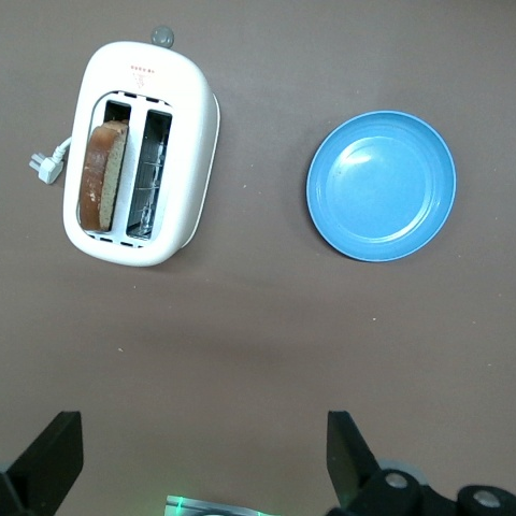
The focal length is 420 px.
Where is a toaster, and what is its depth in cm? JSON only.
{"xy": [141, 85], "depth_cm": 40.0}
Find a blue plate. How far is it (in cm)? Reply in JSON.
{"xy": [381, 190], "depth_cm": 56.4}
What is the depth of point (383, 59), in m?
0.54
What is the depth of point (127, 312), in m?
0.61
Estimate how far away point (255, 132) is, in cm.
56.2
